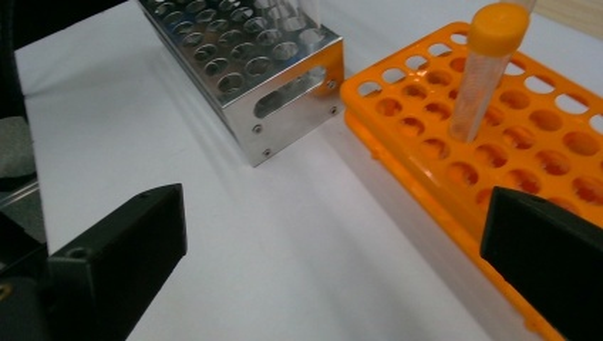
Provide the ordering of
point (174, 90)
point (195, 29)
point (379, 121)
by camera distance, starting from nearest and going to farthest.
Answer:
point (379, 121), point (195, 29), point (174, 90)

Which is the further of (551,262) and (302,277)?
(302,277)

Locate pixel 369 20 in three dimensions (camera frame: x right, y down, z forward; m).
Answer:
(0.077, -0.171, 0.350)

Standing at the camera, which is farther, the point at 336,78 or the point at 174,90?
the point at 174,90

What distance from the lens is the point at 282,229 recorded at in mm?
232

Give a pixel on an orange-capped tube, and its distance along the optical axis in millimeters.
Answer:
(488, 67), 137 millimeters

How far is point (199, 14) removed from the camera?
27.0 centimetres

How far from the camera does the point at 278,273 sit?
215 mm

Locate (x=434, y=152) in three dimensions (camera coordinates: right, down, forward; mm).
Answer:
(84, -11, 195)

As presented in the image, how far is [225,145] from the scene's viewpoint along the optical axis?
0.934ft

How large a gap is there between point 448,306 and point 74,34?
0.553 metres

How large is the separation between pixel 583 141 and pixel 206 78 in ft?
0.800

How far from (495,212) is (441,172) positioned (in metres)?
0.102

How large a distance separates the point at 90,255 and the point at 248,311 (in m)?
0.167

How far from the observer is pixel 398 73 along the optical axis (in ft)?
0.866

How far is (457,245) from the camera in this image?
0.654 ft

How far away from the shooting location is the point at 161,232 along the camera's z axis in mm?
80

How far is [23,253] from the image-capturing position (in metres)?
0.498
